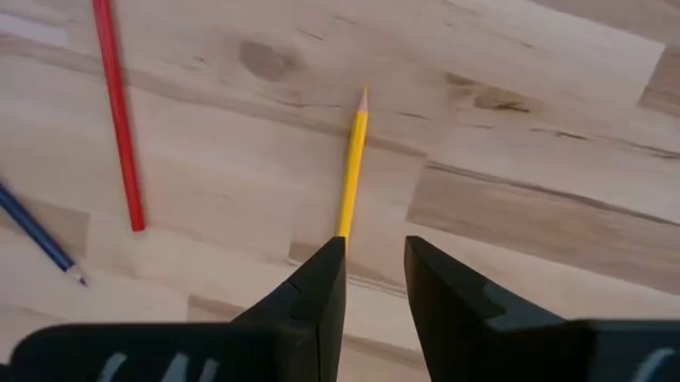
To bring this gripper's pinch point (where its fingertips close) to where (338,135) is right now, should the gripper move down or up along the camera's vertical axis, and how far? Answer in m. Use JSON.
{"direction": "up", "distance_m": 0.051}

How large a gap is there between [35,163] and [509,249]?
0.967 feet

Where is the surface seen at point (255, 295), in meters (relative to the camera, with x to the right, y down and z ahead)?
(-0.060, 0.068, 0.227)

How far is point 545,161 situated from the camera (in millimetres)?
199

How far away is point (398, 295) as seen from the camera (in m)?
0.225

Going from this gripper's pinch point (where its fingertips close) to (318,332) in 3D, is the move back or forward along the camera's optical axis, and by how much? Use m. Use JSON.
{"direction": "back", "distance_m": 0.052}

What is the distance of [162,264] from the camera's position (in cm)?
22.3

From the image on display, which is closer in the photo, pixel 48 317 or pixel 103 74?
pixel 103 74

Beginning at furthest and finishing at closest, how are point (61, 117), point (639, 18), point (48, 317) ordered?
point (48, 317) > point (61, 117) > point (639, 18)

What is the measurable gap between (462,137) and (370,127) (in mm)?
53

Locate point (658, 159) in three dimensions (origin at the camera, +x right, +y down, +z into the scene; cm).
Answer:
(18.0, -1.9, 19.7)

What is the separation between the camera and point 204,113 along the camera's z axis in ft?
0.643

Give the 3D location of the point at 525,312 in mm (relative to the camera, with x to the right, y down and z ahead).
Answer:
(32, 22, 62)

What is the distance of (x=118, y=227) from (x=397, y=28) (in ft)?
0.677

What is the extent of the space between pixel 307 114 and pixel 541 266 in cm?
17.3

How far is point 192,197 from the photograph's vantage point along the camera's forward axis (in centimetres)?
21.0

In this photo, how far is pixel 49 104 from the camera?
19.7cm

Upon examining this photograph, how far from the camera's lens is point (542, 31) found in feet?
0.592

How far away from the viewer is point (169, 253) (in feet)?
0.723

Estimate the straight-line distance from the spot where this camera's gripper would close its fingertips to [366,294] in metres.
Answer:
0.125

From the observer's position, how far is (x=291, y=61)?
0.188 metres

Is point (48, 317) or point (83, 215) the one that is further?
point (48, 317)

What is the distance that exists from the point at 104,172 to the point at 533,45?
0.256 meters

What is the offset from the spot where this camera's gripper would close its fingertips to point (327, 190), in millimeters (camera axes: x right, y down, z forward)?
(-22, -19, 97)

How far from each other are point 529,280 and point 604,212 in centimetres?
6.0

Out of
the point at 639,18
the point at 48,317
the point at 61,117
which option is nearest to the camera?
the point at 639,18

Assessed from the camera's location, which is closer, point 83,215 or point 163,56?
point 163,56
